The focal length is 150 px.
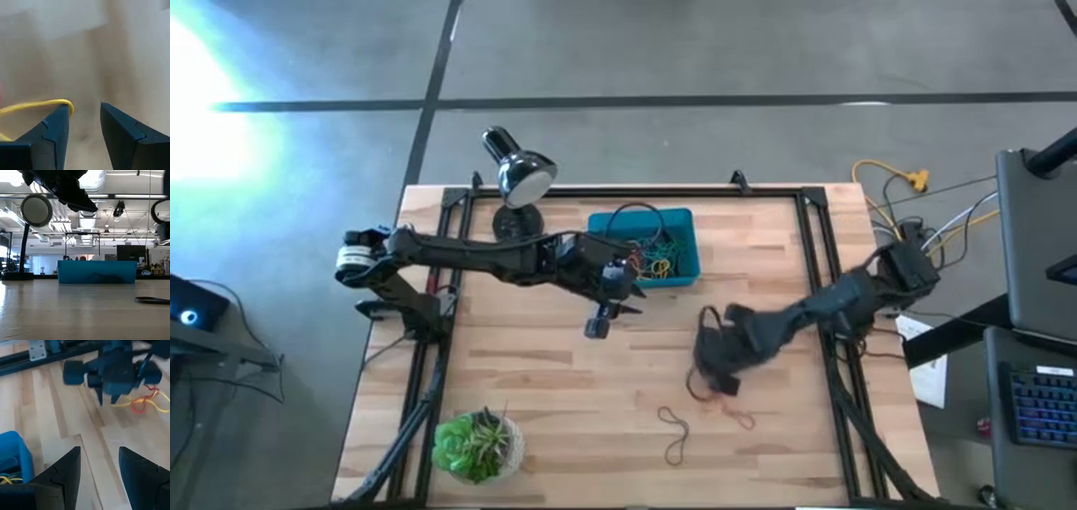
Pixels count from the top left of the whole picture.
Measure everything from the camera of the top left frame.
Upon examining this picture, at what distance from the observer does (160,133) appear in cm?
6.8

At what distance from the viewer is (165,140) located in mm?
62

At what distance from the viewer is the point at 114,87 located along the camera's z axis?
111 millimetres

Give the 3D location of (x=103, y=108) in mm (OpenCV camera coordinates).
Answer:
(12, 15, 99)

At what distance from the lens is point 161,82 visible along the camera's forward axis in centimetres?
11.9

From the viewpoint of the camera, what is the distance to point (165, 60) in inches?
4.57

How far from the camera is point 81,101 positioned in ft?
0.352

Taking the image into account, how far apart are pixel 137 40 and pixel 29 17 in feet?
0.236

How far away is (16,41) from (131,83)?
0.269 feet

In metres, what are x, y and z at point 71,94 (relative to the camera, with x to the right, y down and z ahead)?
(-0.009, 0.006, 0.105)

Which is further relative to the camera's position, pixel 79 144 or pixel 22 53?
pixel 79 144

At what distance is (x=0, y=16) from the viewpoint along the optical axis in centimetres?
8.6

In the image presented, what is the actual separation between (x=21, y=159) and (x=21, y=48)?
0.247 ft

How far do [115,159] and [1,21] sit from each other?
101mm

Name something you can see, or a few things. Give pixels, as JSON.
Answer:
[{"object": "yellow band", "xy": [18, 107]}]

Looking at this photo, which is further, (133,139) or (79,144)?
(79,144)

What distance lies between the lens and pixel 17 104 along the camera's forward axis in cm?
9.8
